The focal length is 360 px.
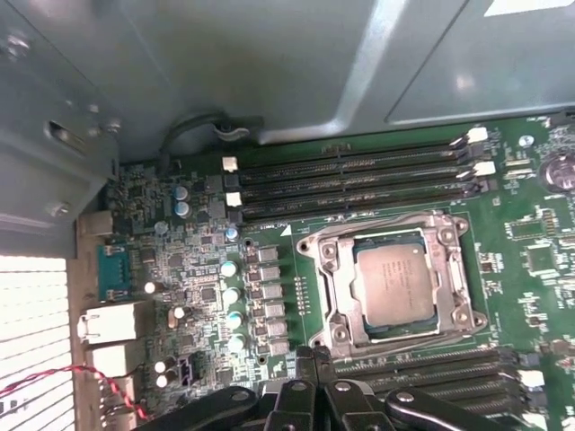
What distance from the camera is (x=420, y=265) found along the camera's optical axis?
0.655 ft

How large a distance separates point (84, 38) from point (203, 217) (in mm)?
114

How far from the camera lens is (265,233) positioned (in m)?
0.209

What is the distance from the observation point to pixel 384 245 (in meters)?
0.204

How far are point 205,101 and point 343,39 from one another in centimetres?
6.8

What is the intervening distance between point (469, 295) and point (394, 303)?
4.7 centimetres

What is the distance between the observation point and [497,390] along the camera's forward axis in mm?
194

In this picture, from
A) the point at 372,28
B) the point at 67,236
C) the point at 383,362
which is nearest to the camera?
the point at 372,28

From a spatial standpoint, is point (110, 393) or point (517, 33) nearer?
point (517, 33)

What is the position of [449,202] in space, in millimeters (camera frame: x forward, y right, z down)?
(214, 98, -11)

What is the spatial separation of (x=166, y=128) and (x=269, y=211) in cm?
7.2

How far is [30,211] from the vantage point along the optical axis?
13.1 cm

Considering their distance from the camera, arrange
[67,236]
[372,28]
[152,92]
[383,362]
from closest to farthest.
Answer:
[372,28]
[152,92]
[67,236]
[383,362]

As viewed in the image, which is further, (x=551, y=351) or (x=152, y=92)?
(x=551, y=351)

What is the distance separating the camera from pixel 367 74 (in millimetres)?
154

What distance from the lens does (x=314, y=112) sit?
0.192 m

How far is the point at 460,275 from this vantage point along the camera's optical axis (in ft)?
0.660

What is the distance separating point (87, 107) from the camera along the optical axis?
5.65 inches

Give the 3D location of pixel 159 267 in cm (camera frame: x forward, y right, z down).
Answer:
(20.6, -7.4, 2.7)

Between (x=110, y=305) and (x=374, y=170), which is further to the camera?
(x=374, y=170)

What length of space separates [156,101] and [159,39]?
4.0 centimetres

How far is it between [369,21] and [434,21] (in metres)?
0.022

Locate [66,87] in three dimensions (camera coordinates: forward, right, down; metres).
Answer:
(0.129, -0.082, -0.049)
